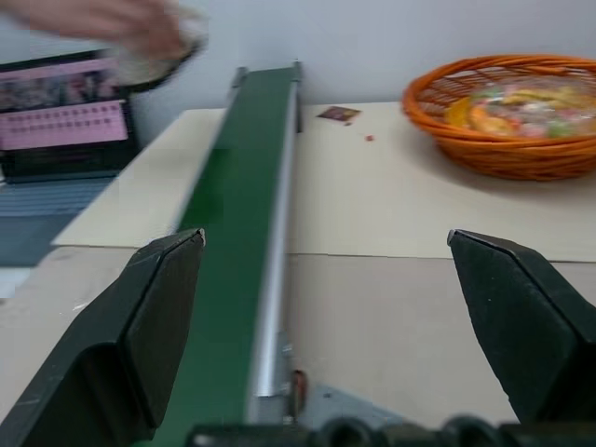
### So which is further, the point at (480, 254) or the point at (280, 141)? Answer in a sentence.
Between the point at (480, 254) and the point at (280, 141), the object deeper in the scene is the point at (280, 141).

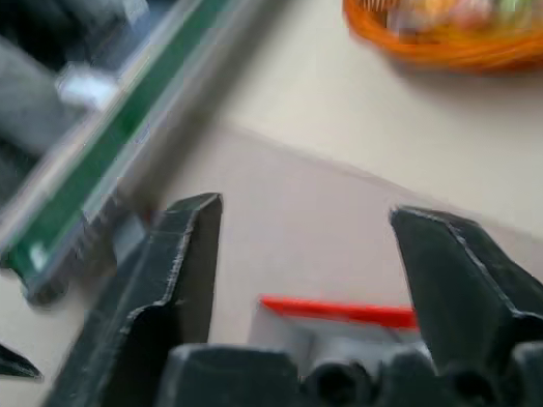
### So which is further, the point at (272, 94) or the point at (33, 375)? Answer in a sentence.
Between the point at (272, 94) and the point at (33, 375), the object deeper in the scene is the point at (272, 94).

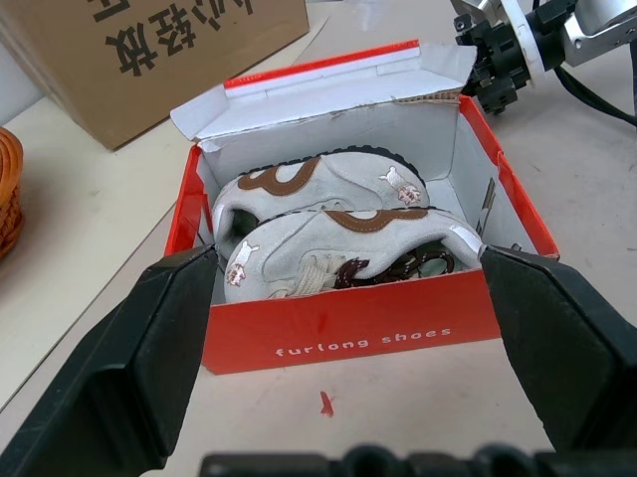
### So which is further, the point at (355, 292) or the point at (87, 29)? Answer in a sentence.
Between the point at (355, 292) and the point at (87, 29), the object deeper in the scene is the point at (87, 29).

